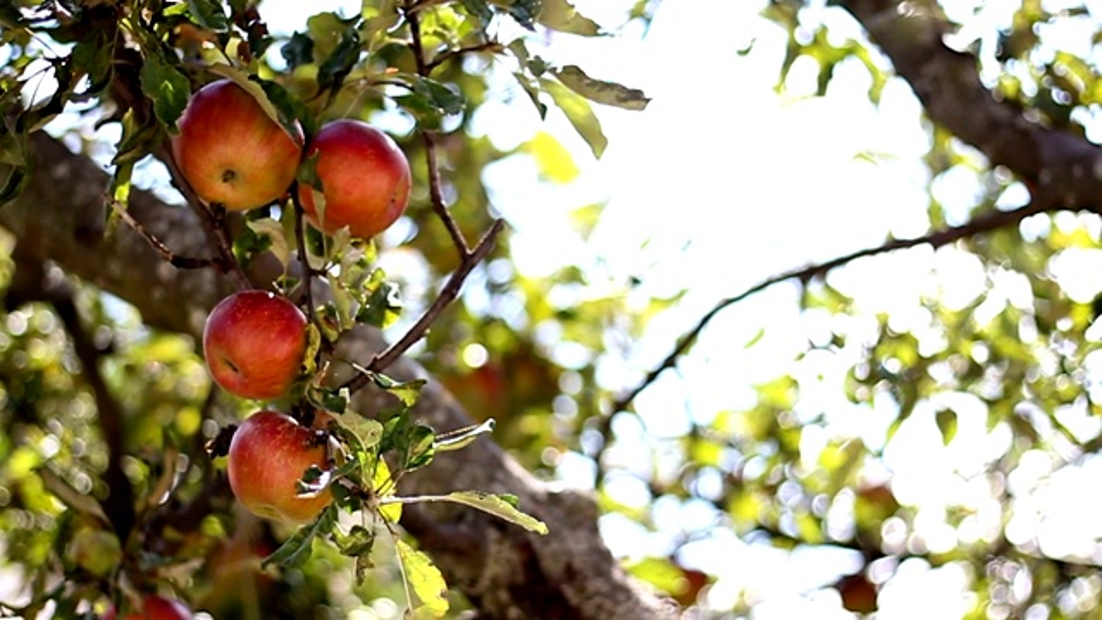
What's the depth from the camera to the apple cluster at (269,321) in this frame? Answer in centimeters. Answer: Approximately 122.4 cm.
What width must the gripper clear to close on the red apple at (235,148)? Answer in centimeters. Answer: Approximately 7.7 cm.
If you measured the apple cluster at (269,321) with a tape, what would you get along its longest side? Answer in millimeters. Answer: Approximately 240 mm.
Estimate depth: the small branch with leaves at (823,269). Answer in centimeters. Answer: Approximately 195.0 cm.
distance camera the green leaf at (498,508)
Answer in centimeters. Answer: Approximately 118.3 cm.
